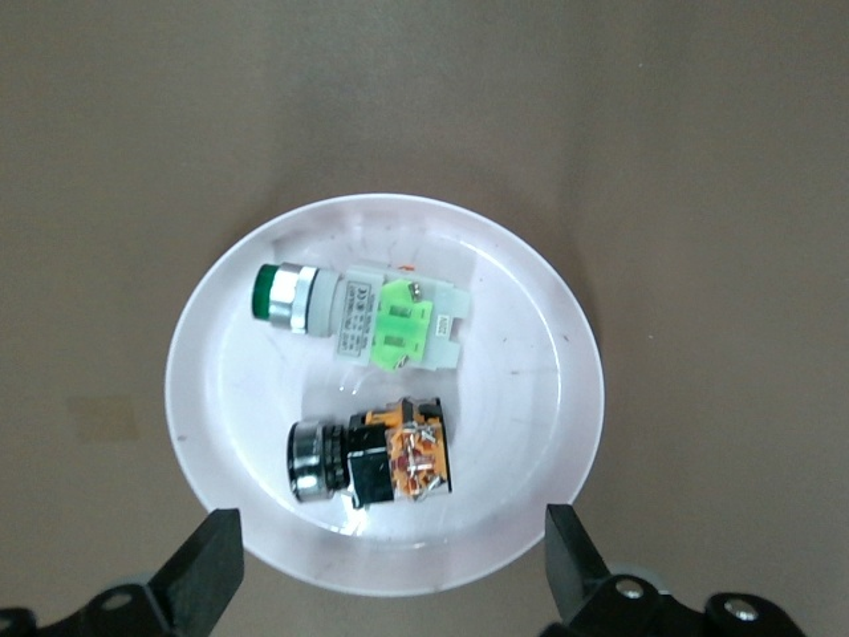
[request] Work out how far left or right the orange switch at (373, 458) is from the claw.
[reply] Laterally, the orange switch at (373, 458) lies away from the gripper tips by 0.5 inches left.
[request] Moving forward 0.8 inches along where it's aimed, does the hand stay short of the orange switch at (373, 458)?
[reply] Yes
